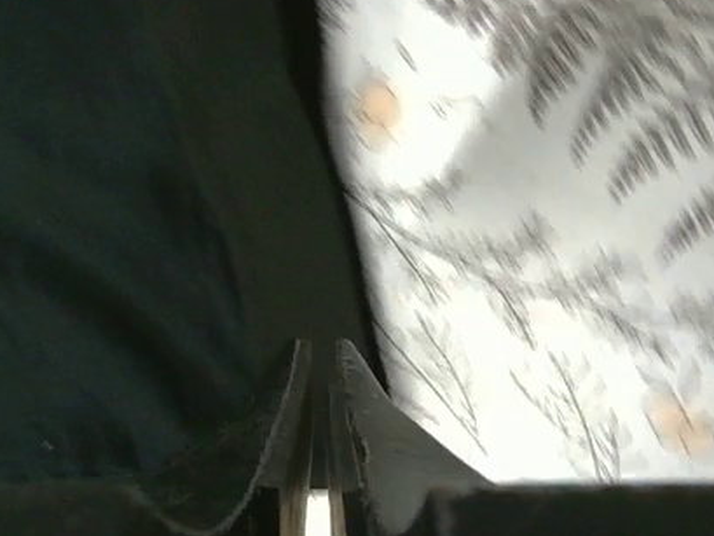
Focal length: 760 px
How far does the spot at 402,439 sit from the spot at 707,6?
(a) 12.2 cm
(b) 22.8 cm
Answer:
(a)
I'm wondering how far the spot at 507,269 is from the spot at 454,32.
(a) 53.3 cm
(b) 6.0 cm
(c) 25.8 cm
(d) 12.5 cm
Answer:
(b)
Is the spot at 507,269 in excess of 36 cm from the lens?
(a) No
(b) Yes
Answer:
(a)
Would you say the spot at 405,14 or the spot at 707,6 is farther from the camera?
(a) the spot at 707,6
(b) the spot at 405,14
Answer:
(b)
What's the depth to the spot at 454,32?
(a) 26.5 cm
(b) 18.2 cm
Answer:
(b)
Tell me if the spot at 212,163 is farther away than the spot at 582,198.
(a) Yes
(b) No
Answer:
(a)
